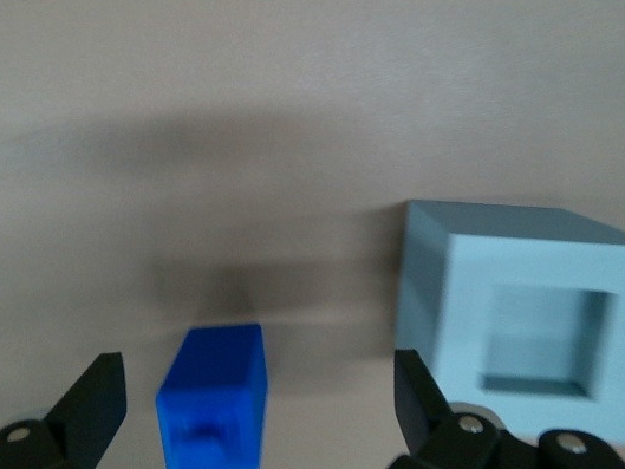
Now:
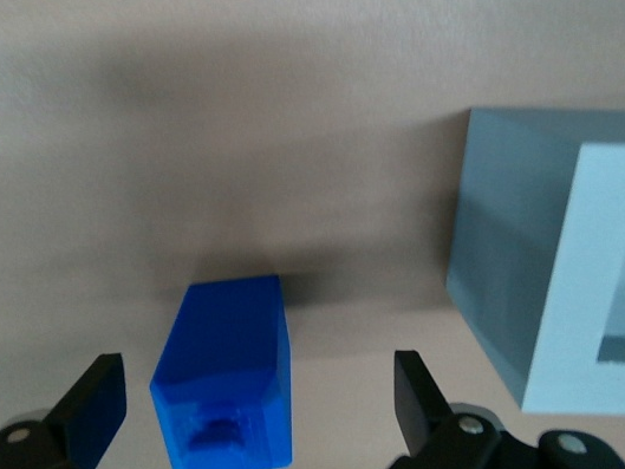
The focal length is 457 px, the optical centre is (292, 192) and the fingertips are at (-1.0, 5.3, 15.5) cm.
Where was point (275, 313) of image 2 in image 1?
[256, 350]
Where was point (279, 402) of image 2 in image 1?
[252, 415]
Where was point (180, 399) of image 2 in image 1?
[178, 407]
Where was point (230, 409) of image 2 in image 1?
[215, 417]
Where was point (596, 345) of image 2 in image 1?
[481, 380]
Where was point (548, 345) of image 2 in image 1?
[446, 379]
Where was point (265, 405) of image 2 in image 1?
[240, 416]
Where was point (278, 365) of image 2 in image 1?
[252, 388]
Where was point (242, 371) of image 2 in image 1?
[225, 391]
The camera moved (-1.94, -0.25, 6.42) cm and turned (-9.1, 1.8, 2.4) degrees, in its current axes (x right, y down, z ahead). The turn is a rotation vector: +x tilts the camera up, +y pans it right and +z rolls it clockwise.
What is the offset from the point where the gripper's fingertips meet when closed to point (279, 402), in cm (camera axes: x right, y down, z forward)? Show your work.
Match in image 1: (252, 415)
Lens distortion: small
Corrected for the turn = (252, 415) rotated by (9.1, -1.8, -2.4) degrees = (248, 333)
Parallax in y = 333 - 402 = -69 px
Pixels from centre = 333 - 192 = 141 px
Depth = (focal length · move down - pixels from centre · move ahead) / parallax = (457 · (-0.25) - 141 · 6.42) / (-69) = (-114.25 - 905.22) / (-69) = -1019.47 / (-69) = 14.8 cm
Right of the camera = (x - centre x) · depth / focal length = (279 - 292) · 14.8 / 457 = -0.4 cm
Down from the camera = (y - centre y) · depth / focal length = (402 - 192) · 14.8 / 457 = 6.8 cm
Offset = (right, down, depth) - fingertips = (-0.4, 6.8, 14.8) - (-1.0, 5.3, 15.5) = (0.6, 1.5, -0.7) cm
Between the fingers? maybe
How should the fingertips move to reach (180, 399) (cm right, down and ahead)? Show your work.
Match in image 1: (178, 407)
Lens distortion: small
Corrected for the turn = (178, 407) rotated by (9.1, -1.8, -2.4) degrees = (177, 330)
Parallax in y = 330 - 399 = -69 px
Pixels from centre = 330 - 192 = 138 px
Depth = (focal length · move down - pixels from centre · move ahead) / parallax = (457 · (-0.25) - 138 · 6.42) / (-69) = (-114.25 - 885.96) / (-69) = -1000.21 / (-69) = 14.5 cm
Right of the camera = (x - centre x) · depth / focal length = (180 - 292) · 14.5 / 457 = -3.6 cm
Down from the camera = (y - centre y) · depth / focal length = (399 - 192) · 14.5 / 457 = 6.6 cm
Offset = (right, down, depth) - fingertips = (-3.6, 6.6, 14.5) - (-1.0, 5.3, 15.5) = (-2.6, 1.3, -1.0) cm
Between the fingers? maybe
